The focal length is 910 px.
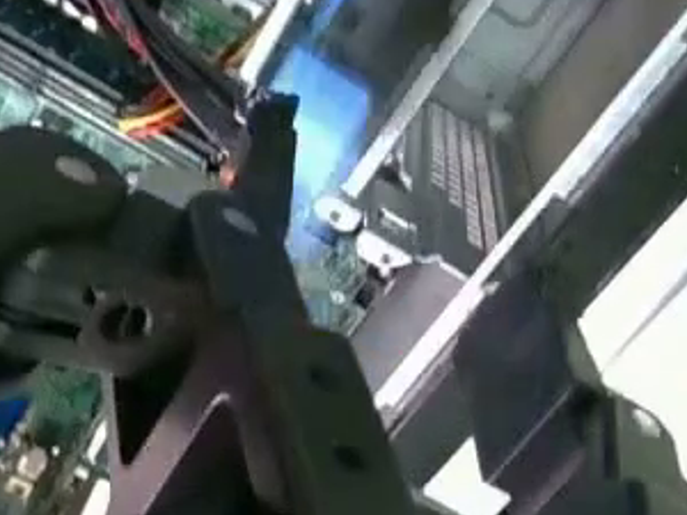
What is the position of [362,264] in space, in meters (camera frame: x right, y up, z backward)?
(0.009, -0.003, -0.407)

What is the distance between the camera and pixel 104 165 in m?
0.106

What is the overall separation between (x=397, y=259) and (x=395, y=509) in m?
0.171

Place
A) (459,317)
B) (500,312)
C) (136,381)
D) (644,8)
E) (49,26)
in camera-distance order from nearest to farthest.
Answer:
(136,381)
(500,312)
(459,317)
(644,8)
(49,26)

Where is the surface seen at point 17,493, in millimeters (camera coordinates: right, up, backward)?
(-161, -116, -439)

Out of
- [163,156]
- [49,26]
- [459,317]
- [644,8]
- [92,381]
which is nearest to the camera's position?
[459,317]

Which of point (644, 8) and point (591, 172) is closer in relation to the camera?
point (591, 172)

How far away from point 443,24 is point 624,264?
7.3 cm

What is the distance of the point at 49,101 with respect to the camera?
378 mm

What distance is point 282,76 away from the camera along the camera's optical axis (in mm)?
228

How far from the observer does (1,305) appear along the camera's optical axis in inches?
3.57

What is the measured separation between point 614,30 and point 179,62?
15.0 cm

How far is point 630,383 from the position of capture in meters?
0.443

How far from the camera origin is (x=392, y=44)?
0.739 ft

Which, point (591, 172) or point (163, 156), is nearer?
point (591, 172)

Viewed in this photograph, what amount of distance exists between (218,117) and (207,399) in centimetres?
22.3

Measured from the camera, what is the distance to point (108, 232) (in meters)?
0.101

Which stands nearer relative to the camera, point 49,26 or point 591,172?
point 591,172

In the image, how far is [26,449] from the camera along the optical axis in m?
0.451

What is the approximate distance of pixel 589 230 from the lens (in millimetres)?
220

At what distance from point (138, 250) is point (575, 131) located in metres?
0.224

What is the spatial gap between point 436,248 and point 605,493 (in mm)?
154

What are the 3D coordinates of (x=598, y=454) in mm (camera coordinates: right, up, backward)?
(31, -24, -111)
